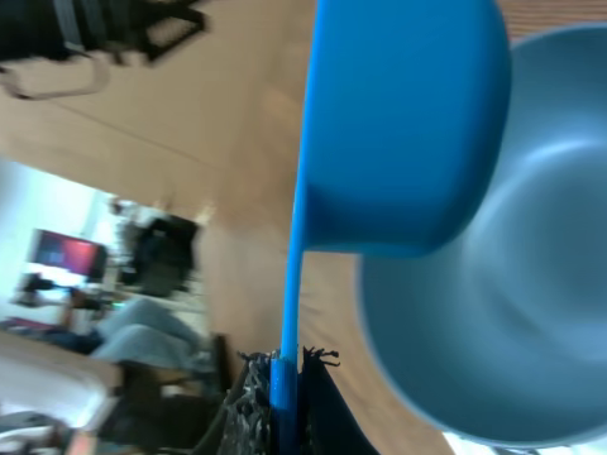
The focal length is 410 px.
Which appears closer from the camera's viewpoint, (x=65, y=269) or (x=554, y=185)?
(x=554, y=185)

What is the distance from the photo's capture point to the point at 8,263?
123.71 inches

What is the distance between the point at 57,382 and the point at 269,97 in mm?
645

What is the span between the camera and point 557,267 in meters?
0.206

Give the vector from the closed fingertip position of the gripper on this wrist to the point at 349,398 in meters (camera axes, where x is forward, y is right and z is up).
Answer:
(0.268, 0.043, -0.117)

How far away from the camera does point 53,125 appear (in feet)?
2.758

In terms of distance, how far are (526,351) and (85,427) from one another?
0.473 metres

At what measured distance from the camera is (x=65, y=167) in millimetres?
885

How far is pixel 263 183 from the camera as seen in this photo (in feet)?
2.392

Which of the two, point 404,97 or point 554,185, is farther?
point 554,185

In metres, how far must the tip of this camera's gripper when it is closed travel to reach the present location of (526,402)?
0.139

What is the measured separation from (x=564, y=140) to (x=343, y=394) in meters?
0.272

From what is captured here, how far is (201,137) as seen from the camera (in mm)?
952

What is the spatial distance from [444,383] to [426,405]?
0.029 metres

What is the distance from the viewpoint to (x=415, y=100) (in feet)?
0.308

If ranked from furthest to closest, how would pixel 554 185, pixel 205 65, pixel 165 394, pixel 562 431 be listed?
pixel 205 65
pixel 165 394
pixel 554 185
pixel 562 431

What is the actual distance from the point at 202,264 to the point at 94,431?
47.4 cm

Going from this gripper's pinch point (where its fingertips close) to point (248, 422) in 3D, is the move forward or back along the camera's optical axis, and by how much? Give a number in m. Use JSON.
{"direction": "back", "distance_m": 0.033}

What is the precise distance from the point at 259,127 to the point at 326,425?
0.832 m

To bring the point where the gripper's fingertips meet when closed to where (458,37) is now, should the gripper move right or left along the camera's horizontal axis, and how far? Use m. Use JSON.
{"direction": "right", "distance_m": 0.037}

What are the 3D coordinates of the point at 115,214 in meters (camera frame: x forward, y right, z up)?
(3.160, -1.462, 0.104)

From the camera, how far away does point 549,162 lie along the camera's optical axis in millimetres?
217

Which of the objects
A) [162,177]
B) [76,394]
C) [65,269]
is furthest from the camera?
[65,269]

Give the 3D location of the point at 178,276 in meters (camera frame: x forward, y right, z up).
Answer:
(2.986, -0.911, -0.355)

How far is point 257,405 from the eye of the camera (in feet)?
0.222

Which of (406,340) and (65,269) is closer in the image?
(406,340)

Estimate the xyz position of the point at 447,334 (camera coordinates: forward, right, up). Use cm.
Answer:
(22.7, 7.9, -5.9)
